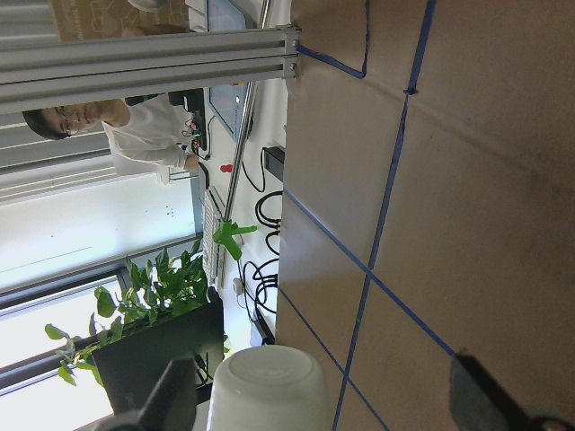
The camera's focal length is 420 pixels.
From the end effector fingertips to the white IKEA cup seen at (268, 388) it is 4 centimetres.
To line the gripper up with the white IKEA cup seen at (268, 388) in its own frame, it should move 2 centimetres to the left and 2 centimetres down.
